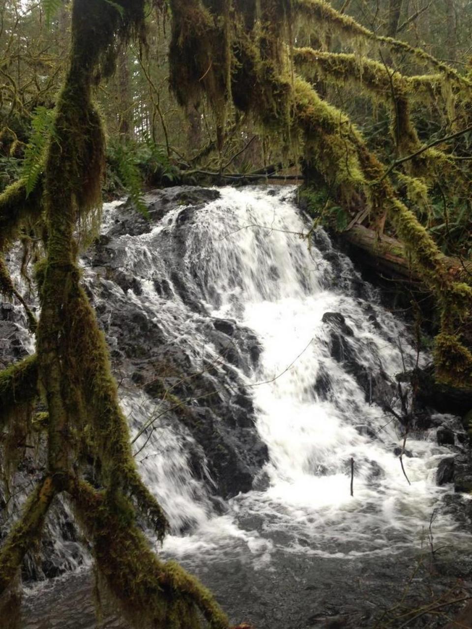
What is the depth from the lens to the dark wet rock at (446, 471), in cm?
749.2
